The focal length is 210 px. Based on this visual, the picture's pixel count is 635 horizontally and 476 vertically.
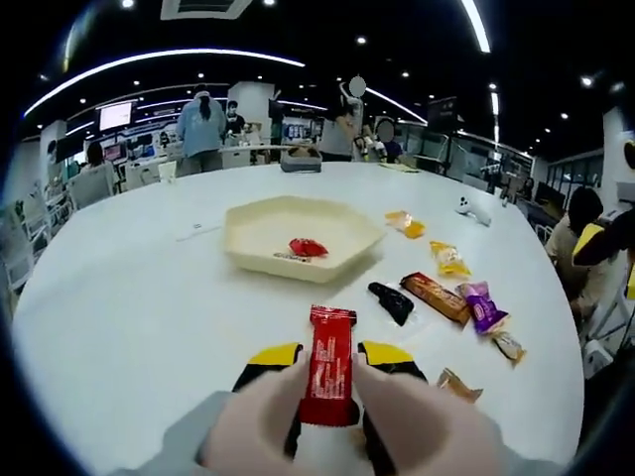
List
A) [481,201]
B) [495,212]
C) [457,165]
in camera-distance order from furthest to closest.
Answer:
[457,165] > [481,201] > [495,212]

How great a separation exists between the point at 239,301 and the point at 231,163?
2.64 metres

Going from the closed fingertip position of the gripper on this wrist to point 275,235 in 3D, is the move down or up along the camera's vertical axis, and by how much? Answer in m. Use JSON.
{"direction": "up", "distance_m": 0.064}

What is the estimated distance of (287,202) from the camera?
35.1cm

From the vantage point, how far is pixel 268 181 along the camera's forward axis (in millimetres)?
597

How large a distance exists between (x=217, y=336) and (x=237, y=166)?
2.69 meters

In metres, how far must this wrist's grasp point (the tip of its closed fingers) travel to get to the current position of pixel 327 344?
0.02

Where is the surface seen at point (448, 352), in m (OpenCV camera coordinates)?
(0.105, 0.091, 0.138)

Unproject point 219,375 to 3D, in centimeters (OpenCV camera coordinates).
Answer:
(-7.2, 8.9, 11.0)

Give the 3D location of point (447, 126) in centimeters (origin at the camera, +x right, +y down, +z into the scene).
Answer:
(110.7, -107.2, 143.6)

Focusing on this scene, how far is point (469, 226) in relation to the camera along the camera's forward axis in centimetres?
43.4

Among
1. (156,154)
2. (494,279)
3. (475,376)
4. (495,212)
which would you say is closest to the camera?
(475,376)

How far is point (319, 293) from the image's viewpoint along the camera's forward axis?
0.20 metres

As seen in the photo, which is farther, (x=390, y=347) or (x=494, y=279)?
(x=494, y=279)

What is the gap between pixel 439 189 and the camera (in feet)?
2.72

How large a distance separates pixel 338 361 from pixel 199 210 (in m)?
0.39

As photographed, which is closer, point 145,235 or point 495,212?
point 145,235

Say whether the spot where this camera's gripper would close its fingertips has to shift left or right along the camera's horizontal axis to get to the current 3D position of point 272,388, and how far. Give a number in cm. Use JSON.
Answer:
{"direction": "left", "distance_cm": 1.7}

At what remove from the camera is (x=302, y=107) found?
4791mm

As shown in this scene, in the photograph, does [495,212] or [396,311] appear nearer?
[396,311]

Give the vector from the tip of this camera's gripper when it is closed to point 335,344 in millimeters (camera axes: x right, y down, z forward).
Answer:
(9, 15, 3)

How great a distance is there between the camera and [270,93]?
171.98 inches

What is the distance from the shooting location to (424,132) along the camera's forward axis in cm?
454.3

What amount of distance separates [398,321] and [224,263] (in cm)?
19.5

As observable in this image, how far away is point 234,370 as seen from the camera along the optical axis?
0.12m

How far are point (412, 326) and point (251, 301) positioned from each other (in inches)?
5.77
